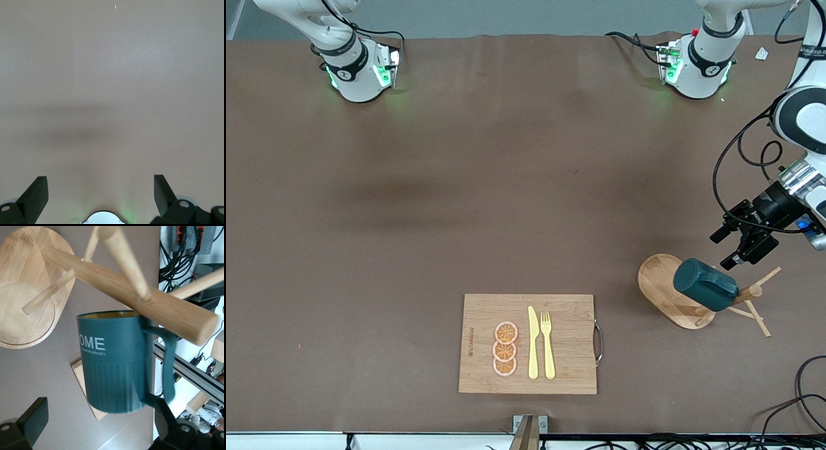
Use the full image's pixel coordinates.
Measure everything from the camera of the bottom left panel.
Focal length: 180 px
[INFO] spatial distance the cup at <114, 361> to the spot at <66, 251>: 0.25 metres
[INFO] camera distance the spot at <83, 309> minus the cup at <114, 361>: 0.25 metres
[INFO] more distant of the spot at <41, 314> / the spot at <192, 336>: the spot at <41, 314>
